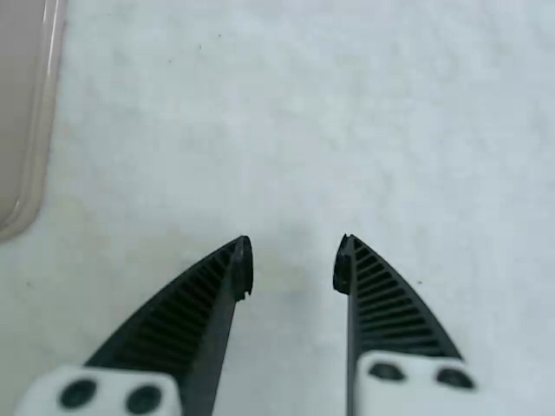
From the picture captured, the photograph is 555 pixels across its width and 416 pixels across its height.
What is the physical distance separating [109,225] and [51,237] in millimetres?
28

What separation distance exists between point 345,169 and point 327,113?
0.03m

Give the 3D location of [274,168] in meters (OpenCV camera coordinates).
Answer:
(-0.007, -0.022, 0.216)

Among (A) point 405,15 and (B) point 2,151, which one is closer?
(B) point 2,151

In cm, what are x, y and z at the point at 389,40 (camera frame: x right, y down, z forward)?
(6.0, -9.9, 23.2)

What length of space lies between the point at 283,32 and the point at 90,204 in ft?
0.46

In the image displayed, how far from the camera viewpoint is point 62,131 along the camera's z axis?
0.668ft

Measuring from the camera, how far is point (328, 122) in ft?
0.73

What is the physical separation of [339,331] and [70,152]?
6.68 inches

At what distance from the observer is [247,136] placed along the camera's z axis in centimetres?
21.5

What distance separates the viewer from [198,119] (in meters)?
0.21

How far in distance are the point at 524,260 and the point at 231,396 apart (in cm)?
18.1

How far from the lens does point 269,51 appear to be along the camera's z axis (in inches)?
8.60

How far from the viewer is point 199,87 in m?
0.21

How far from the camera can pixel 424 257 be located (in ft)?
0.73

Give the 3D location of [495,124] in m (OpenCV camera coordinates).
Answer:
(0.124, -0.050, 0.233)

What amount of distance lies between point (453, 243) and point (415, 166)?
0.05 metres

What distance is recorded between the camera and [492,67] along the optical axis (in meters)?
0.24

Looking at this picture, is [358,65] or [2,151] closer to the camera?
[2,151]

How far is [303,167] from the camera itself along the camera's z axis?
218 mm
